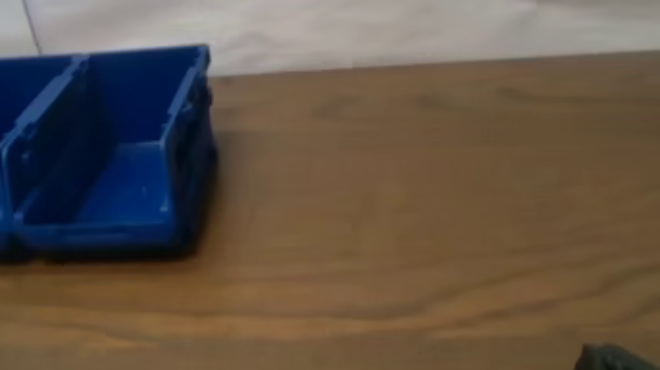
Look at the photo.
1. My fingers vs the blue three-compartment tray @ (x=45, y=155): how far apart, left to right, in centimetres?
15.7 centimetres left.
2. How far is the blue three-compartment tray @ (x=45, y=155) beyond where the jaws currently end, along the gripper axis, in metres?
0.271 metres.
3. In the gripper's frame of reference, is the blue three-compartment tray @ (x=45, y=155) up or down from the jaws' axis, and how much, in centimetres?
11.5 centimetres down.
